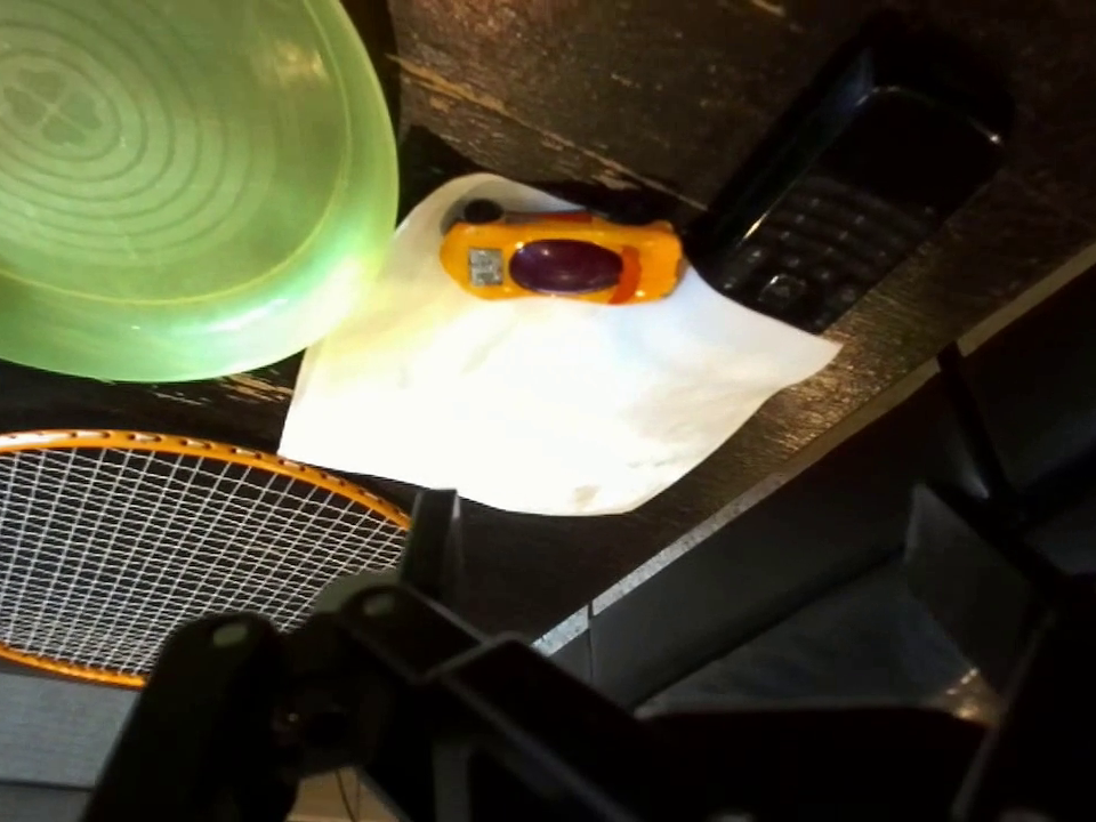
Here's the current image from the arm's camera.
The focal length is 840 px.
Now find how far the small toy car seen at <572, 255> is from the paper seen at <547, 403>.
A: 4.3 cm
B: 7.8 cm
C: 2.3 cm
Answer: B
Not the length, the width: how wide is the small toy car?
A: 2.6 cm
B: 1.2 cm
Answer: A
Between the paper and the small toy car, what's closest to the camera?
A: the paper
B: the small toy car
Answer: B
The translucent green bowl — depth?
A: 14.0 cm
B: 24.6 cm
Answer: B
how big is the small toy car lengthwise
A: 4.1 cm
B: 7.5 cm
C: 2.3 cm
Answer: B
